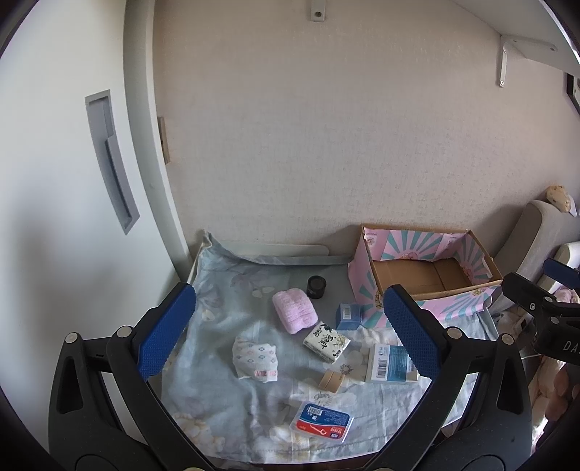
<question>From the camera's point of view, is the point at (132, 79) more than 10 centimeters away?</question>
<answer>yes</answer>
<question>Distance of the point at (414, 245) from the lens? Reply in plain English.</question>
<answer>The camera is separated from the point at (414, 245) by 46.3 centimeters.</answer>
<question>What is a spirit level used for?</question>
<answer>A spirit level is used to check whether a surface is level or upright.</answer>
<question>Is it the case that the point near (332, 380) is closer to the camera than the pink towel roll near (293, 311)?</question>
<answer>yes</answer>
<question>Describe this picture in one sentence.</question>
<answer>A black gripper with blue pads reaches over a cloth-covered surface holding several small packages and an open box with a pink-and-teal pattern.</answer>
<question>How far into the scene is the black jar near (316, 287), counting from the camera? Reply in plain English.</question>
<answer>The black jar near (316, 287) has a depth from the camera of 43.6 centimeters.</answer>
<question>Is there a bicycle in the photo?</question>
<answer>No, there isn't.</answer>
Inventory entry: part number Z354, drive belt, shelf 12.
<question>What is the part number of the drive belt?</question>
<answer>The part number is Z354.</answer>
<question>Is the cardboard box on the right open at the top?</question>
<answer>Yes, the box is open at the top.</answer>
